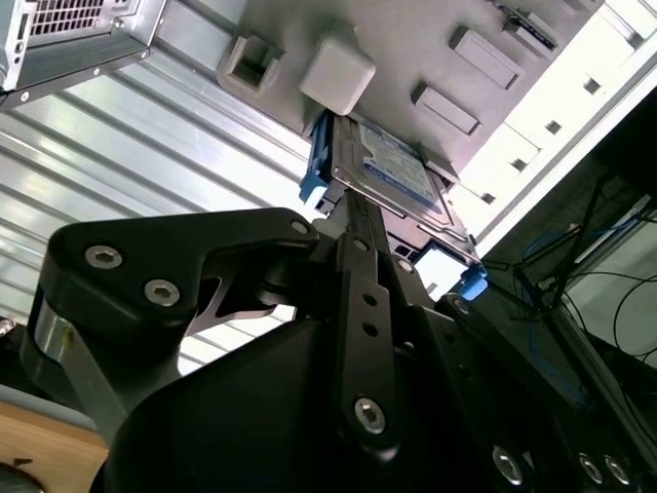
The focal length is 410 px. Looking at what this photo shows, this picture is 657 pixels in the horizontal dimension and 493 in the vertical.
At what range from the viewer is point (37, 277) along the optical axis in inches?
16.93

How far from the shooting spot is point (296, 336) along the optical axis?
0.274 ft

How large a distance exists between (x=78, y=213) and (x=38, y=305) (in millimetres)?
370

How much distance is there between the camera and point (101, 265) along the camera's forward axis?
0.074 m

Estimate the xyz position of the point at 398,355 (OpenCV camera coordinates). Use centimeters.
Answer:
(1.6, 2.5, 9.3)

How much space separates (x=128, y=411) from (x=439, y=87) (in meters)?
0.317

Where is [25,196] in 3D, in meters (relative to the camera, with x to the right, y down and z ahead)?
(-0.289, -0.045, 0.384)

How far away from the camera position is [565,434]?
82 mm

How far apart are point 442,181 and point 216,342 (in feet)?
1.054

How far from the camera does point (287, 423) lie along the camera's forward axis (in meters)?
0.065

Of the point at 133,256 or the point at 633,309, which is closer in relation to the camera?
the point at 133,256

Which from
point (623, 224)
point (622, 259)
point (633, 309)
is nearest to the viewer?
point (623, 224)

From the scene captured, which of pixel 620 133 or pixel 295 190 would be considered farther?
pixel 620 133

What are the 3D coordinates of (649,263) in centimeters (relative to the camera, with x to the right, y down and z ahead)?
(98.5, 5.9, 122.8)

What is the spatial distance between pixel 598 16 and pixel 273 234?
0.329m

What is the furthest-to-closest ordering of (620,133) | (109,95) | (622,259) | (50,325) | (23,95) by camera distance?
(622,259) → (620,133) → (109,95) → (23,95) → (50,325)

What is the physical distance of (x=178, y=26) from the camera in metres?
0.306

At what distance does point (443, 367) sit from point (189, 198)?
13.61 inches

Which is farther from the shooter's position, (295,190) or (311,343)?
(295,190)

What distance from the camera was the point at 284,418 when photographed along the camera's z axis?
0.065 metres

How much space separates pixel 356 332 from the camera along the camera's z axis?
8.2 cm

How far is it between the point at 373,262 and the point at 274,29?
0.253 meters

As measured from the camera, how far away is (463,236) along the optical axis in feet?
0.797
